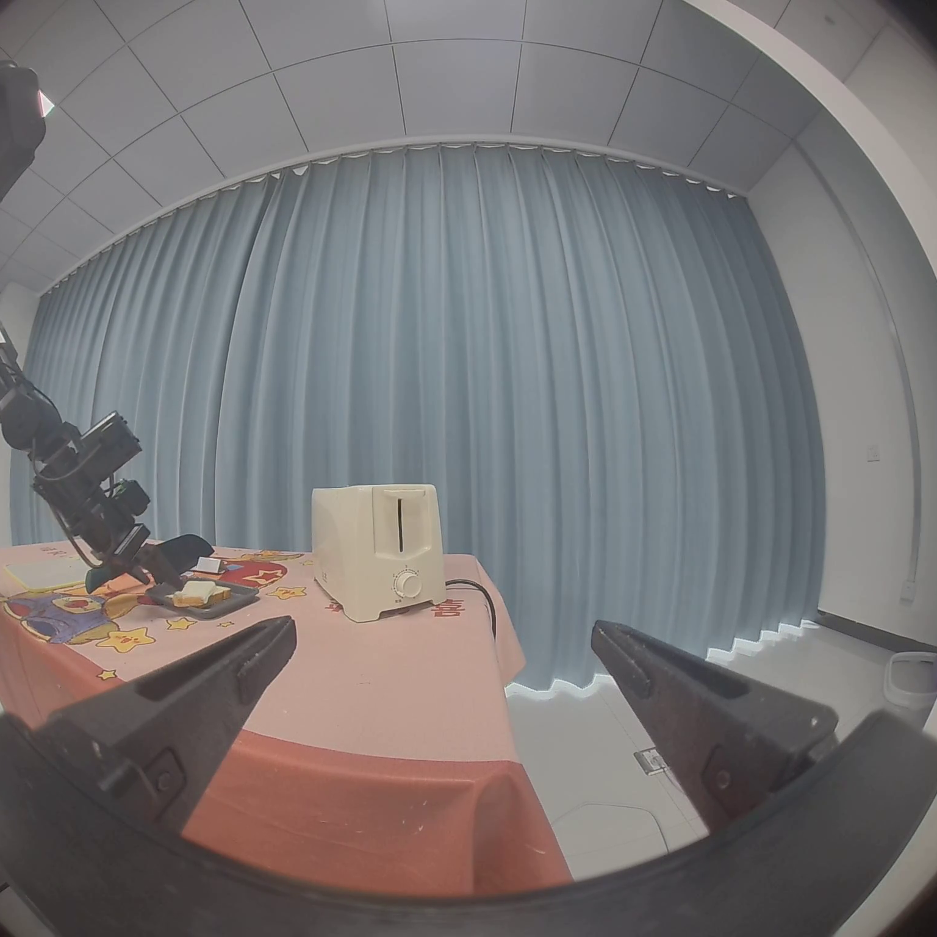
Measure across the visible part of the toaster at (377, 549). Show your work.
True size ≈ 15.4 cm
Edges: (373, 485), (382, 613)
Size in pixels = sqrt((382 - 373)^2 + (613 - 485)^2) = 128 px
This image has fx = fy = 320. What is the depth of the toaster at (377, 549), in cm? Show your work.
Depth = focal length * true size / size in pixels = 320 * 15.4 / 128 = 38.5 cm
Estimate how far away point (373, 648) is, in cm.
28.8
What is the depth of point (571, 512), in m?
1.23
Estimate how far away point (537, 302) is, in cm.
126.6
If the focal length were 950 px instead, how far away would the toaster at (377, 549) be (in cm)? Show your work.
Depth = focal length * true size / size in pixels = 950 * 15.4 / 128 = 114.3 cm
